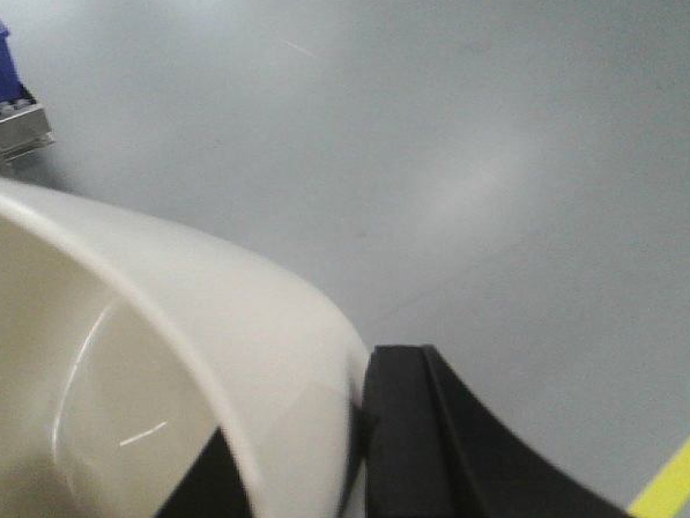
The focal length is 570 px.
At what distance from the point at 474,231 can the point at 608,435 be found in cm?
50.7

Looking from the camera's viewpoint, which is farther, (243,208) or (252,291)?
(243,208)

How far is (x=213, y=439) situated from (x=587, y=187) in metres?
1.458

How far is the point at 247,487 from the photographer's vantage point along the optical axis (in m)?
0.085

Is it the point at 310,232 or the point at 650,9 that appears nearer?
the point at 310,232

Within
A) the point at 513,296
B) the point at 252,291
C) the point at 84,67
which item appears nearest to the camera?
the point at 252,291

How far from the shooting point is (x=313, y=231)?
1400mm

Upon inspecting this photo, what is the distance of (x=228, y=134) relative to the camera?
1601 mm

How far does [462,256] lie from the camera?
132.9cm

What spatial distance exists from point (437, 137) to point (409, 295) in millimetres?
487

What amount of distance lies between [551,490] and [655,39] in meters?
1.927

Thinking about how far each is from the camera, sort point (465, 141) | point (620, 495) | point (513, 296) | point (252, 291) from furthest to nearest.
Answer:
1. point (465, 141)
2. point (513, 296)
3. point (620, 495)
4. point (252, 291)

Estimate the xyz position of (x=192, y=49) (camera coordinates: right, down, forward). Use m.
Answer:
(-0.487, -0.672, 1.820)

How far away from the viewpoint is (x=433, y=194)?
56.24 inches

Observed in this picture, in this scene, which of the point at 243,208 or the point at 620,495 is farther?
the point at 243,208

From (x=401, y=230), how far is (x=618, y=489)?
26.65 inches

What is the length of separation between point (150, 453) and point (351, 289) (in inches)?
44.60

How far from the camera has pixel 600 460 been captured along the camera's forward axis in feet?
3.542

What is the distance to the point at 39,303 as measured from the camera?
171 mm

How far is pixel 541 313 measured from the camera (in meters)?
1.239

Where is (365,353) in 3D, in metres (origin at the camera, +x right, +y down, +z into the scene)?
(0.005, 0.024, 0.147)

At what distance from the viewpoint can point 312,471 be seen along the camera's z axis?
0.098 metres

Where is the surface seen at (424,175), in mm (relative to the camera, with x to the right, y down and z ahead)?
(206, -215, 1464)
